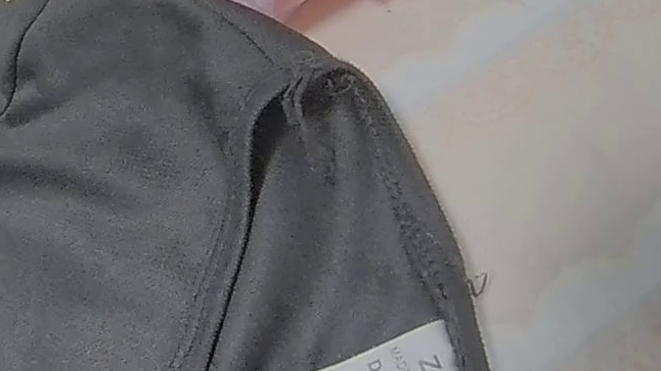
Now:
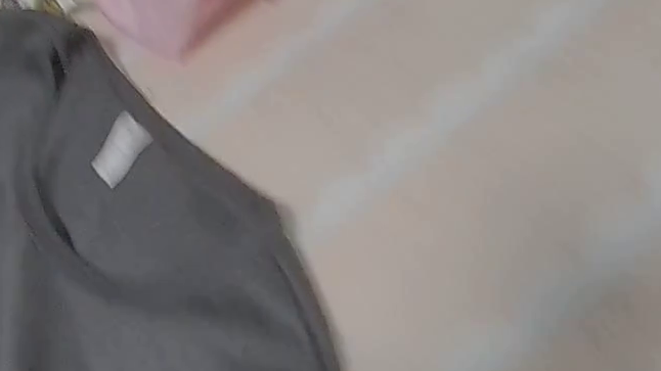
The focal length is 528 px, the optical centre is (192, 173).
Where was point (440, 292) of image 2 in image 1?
out of view
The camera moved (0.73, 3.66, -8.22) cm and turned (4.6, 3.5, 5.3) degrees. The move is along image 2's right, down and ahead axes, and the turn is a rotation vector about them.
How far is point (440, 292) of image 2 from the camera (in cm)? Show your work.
Same point in image 1: out of view, so can't triangulate
Estimated depth ≈ 15.5 cm
